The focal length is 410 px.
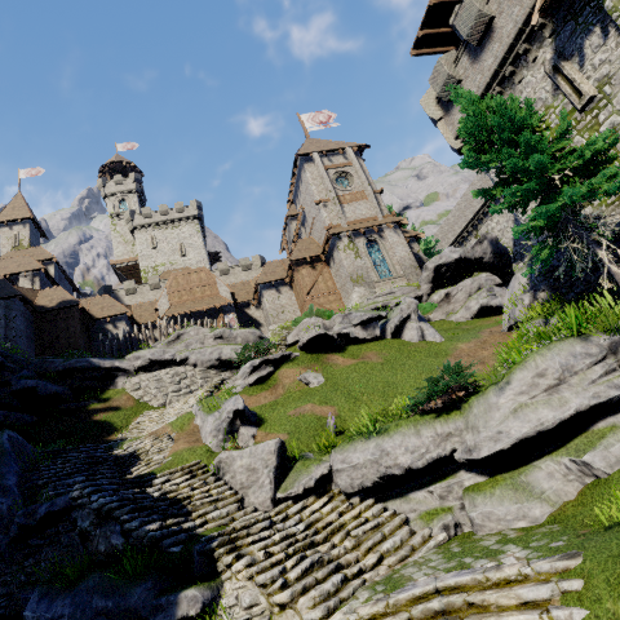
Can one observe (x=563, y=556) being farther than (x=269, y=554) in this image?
No

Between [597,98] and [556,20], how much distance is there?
3.64m

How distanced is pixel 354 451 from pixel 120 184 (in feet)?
227

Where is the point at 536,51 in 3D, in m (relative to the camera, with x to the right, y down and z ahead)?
(9.20, -10.61, 16.95)

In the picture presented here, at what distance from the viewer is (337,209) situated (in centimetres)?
3507

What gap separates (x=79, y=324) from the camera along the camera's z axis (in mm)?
30852

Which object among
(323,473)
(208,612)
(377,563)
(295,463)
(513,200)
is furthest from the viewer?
(513,200)

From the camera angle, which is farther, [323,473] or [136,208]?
[136,208]

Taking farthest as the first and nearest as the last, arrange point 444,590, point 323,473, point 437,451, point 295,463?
point 295,463, point 323,473, point 437,451, point 444,590

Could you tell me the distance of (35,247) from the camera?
4090 cm

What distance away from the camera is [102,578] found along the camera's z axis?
8.85 meters

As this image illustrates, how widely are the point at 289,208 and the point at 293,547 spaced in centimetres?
4118

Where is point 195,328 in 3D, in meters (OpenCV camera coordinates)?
(-7.67, 1.19, 27.15)

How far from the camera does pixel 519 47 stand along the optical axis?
17.3 metres

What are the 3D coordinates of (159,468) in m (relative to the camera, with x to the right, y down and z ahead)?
(-5.12, 5.31, 13.94)

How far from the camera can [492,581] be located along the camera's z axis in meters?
6.45

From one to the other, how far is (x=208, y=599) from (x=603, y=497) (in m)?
7.53

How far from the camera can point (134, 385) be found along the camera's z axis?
2413 cm

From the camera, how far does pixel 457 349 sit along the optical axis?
19.9 meters

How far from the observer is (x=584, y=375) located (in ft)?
29.6

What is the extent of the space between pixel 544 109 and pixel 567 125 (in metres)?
4.26

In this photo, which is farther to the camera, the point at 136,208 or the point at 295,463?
the point at 136,208

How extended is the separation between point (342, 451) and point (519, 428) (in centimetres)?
450
